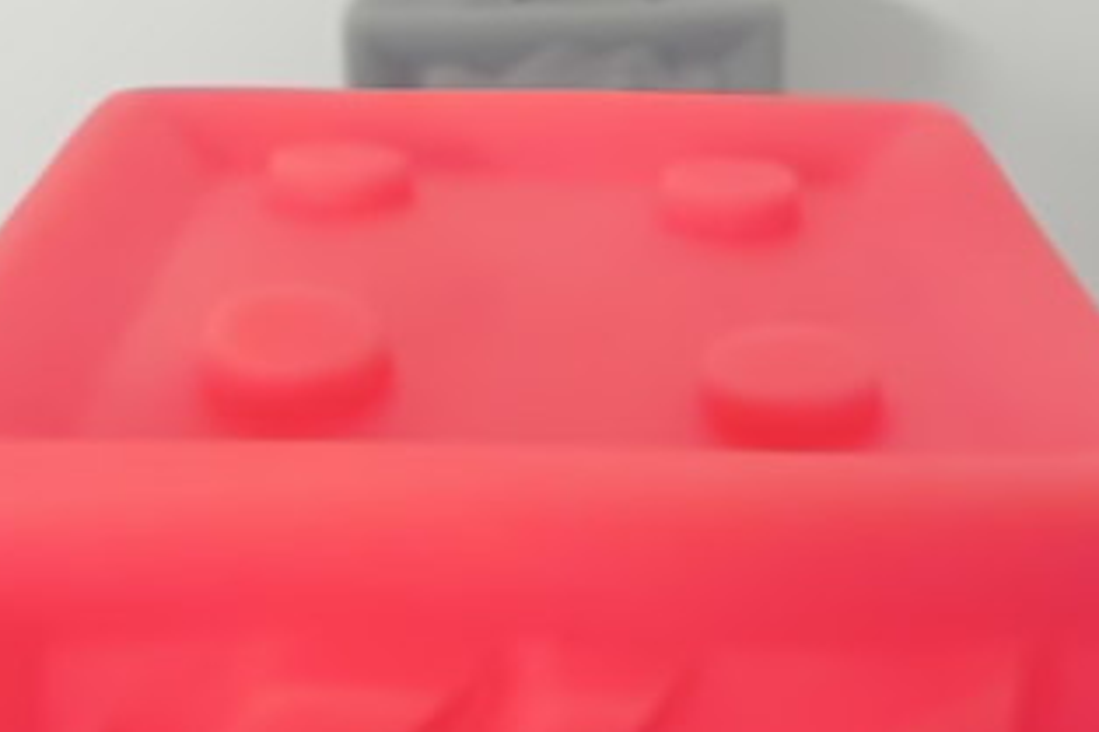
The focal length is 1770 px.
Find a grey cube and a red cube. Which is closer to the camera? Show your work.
Grey cube: at (638, 12), depth ≈ 21.4 cm
Red cube: at (421, 537), depth ≈ 6.7 cm
Comparison: 6.7 < 21.4
Answer: red cube
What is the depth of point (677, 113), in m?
0.104
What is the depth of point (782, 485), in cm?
6.8
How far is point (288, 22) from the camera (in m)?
0.268
